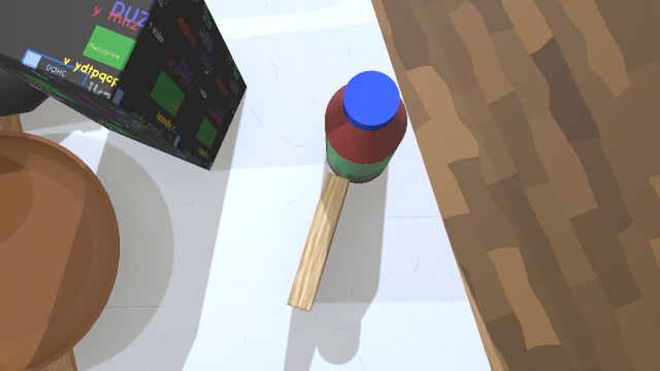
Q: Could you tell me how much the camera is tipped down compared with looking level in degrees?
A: 82 deg
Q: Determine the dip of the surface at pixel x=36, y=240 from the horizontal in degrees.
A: 0 deg
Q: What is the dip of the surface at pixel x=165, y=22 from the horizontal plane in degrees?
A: 90 deg
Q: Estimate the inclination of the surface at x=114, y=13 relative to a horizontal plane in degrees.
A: 0 deg
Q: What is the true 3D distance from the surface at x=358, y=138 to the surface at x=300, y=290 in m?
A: 0.111 m
